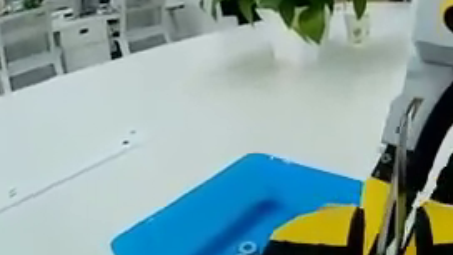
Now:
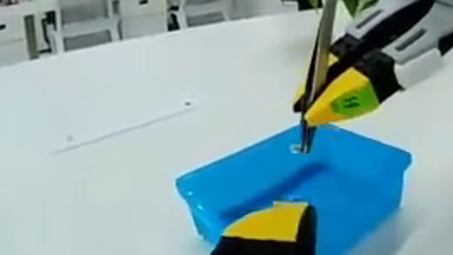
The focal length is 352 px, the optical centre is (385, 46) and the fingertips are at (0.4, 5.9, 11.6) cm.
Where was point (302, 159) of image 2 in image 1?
[247, 199]
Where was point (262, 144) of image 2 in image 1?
[201, 187]
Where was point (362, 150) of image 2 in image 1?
[312, 183]
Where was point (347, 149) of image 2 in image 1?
[296, 183]
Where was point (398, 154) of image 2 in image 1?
[349, 182]
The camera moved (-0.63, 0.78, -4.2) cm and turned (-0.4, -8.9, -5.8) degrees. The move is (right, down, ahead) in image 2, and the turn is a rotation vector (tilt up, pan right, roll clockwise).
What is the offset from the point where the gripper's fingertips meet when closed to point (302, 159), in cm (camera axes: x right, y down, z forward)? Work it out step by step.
Match in image 1: (247, 199)
Lens distortion: too large to triangulate
Depth by eye ≈ 33.8 cm
Right of the camera ≈ -8.5 cm
Down from the camera ≈ 11.4 cm
Offset = (right, down, depth) - fingertips = (-8.5, 11.4, 33.8) - (0.4, 5.9, 11.6) = (-8.9, 5.5, 22.2) cm
Would the fingertips close on that exact spot? no
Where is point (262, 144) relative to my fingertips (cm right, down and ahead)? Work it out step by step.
Match in image 1: (201, 187)
Lens distortion: too large to triangulate
Depth by eye ≈ 29.7 cm
Right of the camera ≈ -11.2 cm
Down from the camera ≈ 8.9 cm
Offset = (right, down, depth) - fingertips = (-11.2, 8.9, 29.7) - (0.4, 5.9, 11.6) = (-11.6, 3.0, 18.1) cm
Would the fingertips close on that exact spot? no
